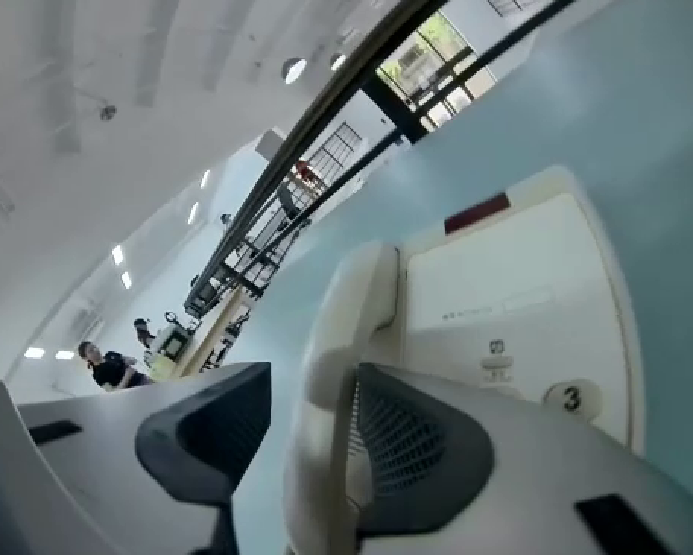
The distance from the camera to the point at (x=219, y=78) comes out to 3.08 m.
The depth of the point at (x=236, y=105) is 3.72 m.
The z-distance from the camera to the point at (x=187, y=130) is 2.94 m.
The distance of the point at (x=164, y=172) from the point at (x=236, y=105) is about 2.35 m.
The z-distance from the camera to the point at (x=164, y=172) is 2.68 m.
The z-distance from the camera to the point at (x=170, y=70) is 2.09 m.
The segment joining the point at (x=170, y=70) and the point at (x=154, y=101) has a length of 0.59 m.
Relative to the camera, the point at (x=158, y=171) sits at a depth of 2.60 m.
